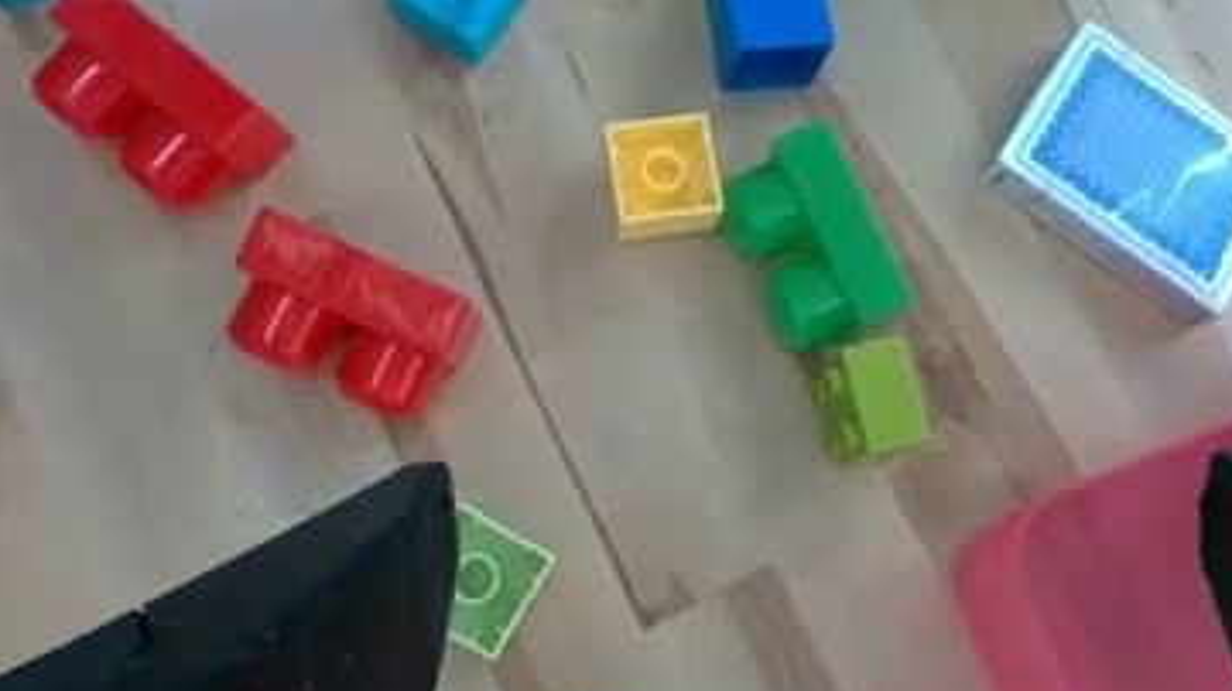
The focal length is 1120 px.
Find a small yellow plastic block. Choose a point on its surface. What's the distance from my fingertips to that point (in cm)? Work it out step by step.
Where the fingertips would meet: pixel (858, 520), depth: about 10.9 cm
Small yellow plastic block: pixel (662, 172), depth: about 34.5 cm
Forward = object depth - fingertip depth = 34.5 - 10.9 = 23.6 cm
Right of the fingertips: about -3.8 cm
Down from the fingertips: about -6.7 cm
Distance = sqrt(forward^2 + right^2 + down^2) = sqrt(23.6^2 + (-3.8)^2 + (-6.7)^2) = 24.8 cm
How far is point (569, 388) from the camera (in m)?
0.340
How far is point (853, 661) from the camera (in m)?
0.336
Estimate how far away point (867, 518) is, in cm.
34.7
